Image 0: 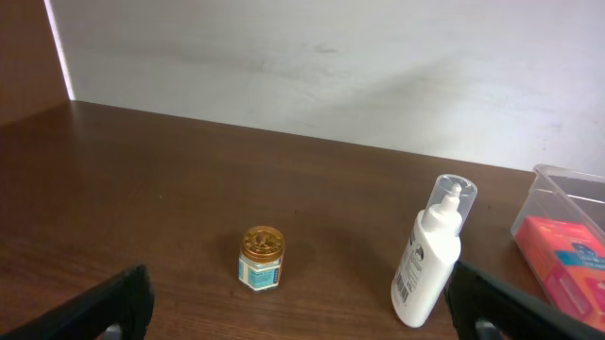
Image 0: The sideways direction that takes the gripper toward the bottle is right.
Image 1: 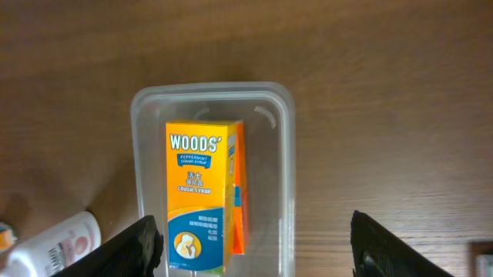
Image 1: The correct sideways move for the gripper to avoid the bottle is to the right.
